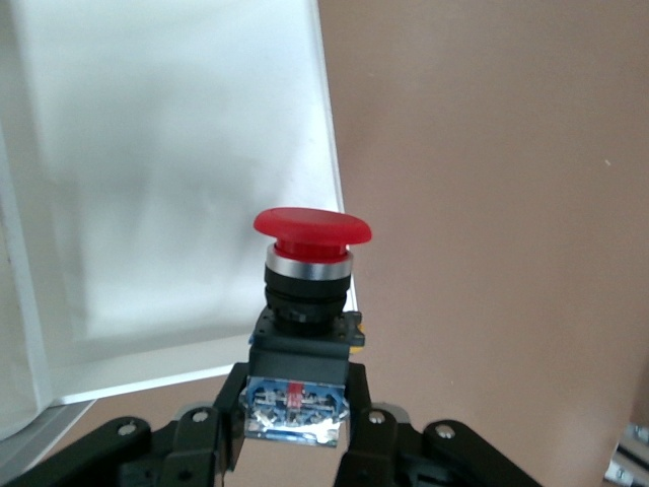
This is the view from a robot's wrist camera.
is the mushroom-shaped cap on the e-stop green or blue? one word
Red
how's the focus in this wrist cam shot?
A bit soft and grainy
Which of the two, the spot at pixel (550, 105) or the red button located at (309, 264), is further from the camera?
The spot at pixel (550, 105)
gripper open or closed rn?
The gripper is closed on the switch's body.
